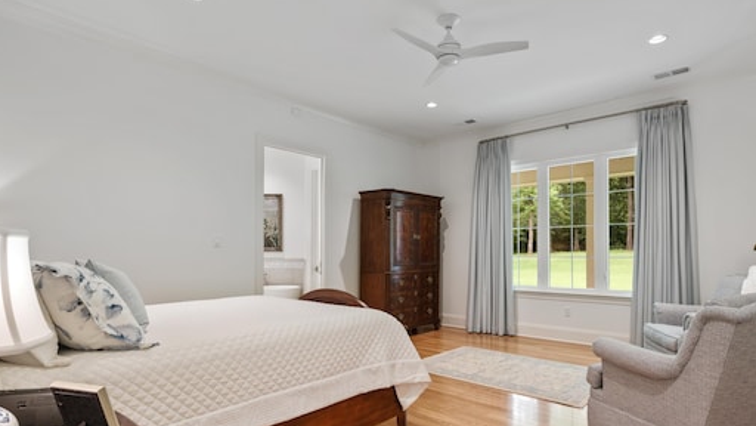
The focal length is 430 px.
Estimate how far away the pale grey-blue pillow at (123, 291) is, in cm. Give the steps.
Opposite edges: (87, 259), (148, 326)
Physical size ~ 39.8 cm
Size in pixels = sqrt((148 - 87)**2 + (326 - 259)**2) = 91 px
Distance = focal length * physical size / size in pixels = 430 * 39.8 / 91 = 188.1 cm
